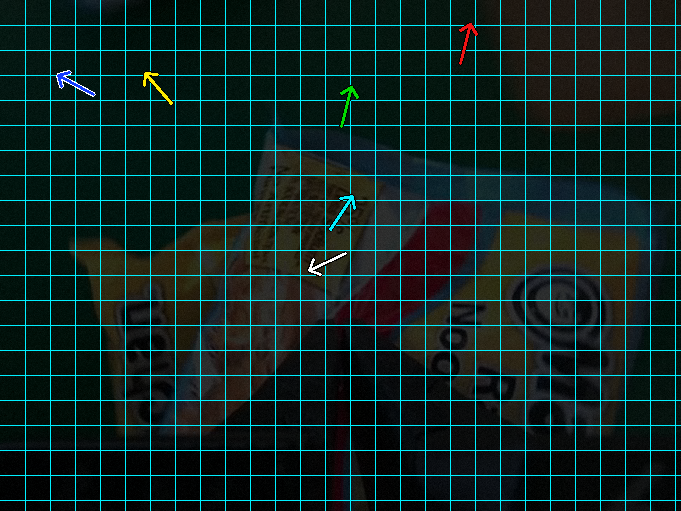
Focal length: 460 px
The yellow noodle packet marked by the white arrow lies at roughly 112 mm from the camera.
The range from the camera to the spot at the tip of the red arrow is 230 mm.
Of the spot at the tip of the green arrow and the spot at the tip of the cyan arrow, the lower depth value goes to the spot at the tip of the cyan arrow.
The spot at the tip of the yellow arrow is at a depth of 180 mm.
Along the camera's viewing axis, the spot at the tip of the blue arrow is 168 mm out.
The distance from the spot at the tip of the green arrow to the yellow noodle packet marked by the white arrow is 123 mm.
